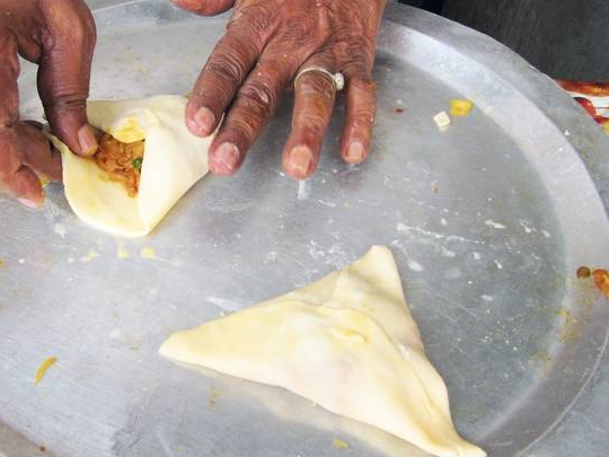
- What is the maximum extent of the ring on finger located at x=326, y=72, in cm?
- Measured along its longest side, the ring on finger located at x=326, y=72 is about 2.4 cm.
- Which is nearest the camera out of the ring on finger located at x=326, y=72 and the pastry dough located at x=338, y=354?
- Comparing the ring on finger located at x=326, y=72 with the pastry dough located at x=338, y=354, the nearer to the camera is the pastry dough.
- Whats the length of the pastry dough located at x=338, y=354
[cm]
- At its longest, the pastry dough located at x=338, y=354 measures roughly 14.1 cm.
